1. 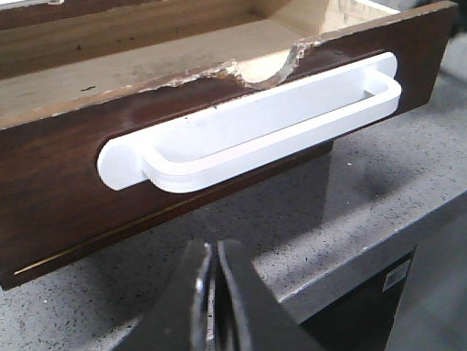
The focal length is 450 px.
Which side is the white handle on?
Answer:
Right
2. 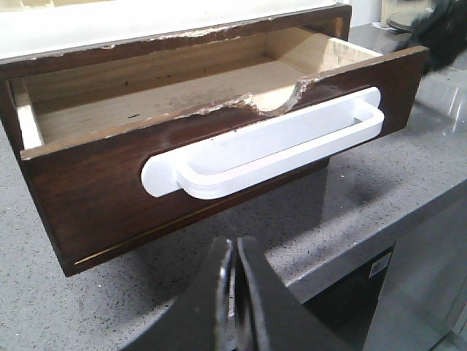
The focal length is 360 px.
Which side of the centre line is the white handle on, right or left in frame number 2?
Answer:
Right
